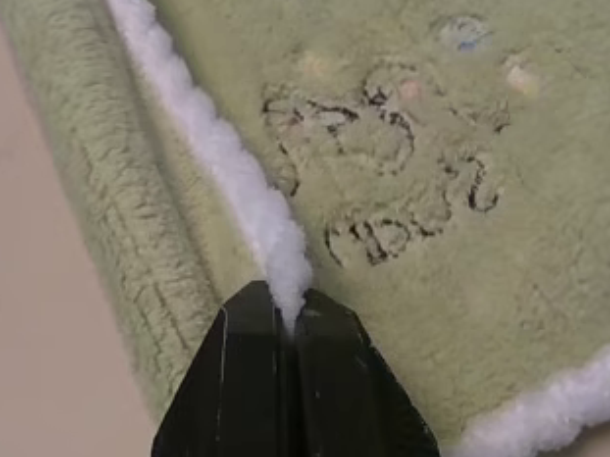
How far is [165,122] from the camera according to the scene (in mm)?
157

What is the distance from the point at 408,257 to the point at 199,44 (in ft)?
0.217

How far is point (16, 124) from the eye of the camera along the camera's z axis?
17.8 cm

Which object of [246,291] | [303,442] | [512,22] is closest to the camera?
[303,442]

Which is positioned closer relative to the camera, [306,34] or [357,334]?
[357,334]

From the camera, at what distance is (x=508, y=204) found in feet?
0.489

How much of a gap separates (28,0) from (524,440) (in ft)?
0.450

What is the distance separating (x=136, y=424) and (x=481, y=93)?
9.5 cm

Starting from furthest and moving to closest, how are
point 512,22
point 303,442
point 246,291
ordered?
1. point 512,22
2. point 246,291
3. point 303,442

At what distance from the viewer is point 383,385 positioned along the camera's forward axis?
100mm

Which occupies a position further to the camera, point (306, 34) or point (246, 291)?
point (306, 34)

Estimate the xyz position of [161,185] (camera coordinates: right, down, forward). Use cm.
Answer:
(-2.8, -0.9, 15.0)

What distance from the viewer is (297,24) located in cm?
16.8

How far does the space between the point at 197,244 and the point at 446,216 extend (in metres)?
0.047

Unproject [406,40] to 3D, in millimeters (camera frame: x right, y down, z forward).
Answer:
(21, -39, 166)

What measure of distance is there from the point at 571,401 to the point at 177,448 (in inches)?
2.87

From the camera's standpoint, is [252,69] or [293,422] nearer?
[293,422]

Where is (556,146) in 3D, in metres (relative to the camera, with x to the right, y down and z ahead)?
(0.047, -0.016, 0.154)

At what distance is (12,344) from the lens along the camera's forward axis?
0.504 ft

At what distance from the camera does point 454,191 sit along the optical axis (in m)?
0.151

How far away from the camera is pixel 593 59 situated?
0.531 feet

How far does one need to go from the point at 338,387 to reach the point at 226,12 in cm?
10.3

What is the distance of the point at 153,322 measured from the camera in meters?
0.140
